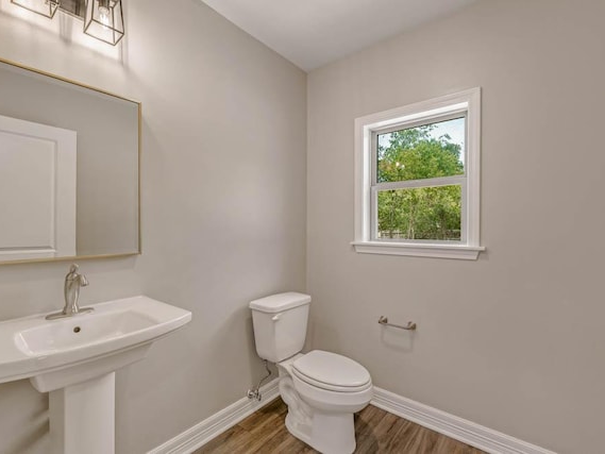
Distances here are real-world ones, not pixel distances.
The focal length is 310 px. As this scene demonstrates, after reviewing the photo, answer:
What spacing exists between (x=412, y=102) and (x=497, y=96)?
1.58 ft

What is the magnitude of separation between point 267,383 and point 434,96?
2255 mm

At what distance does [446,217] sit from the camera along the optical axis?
2078mm

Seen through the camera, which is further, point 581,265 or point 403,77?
point 403,77

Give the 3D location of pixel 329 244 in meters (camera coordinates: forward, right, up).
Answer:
(2.49, 0.21, -0.14)

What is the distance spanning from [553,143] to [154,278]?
7.07ft

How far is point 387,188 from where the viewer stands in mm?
2317

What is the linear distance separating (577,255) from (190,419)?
7.24 ft

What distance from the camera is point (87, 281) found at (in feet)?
4.18

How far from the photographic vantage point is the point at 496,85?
5.86 ft

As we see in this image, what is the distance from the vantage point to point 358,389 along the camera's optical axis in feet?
5.43

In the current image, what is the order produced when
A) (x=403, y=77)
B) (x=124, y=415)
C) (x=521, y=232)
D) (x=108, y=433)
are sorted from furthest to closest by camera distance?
(x=403, y=77) → (x=521, y=232) → (x=124, y=415) → (x=108, y=433)

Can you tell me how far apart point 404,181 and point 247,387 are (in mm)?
1797

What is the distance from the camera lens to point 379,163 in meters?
2.40

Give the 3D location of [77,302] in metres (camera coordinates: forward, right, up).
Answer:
(1.25, -0.93, -0.31)

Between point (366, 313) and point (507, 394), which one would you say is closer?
point (507, 394)

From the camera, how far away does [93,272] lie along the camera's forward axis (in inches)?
53.3

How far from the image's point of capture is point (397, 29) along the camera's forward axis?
208cm

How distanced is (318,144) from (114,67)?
4.97 feet

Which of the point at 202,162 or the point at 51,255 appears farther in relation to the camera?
the point at 202,162

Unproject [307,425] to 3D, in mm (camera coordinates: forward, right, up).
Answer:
(1845, 29, -1179)

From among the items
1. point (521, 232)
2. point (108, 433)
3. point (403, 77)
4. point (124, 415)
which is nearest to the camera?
point (108, 433)

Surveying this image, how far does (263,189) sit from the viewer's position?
7.25 ft
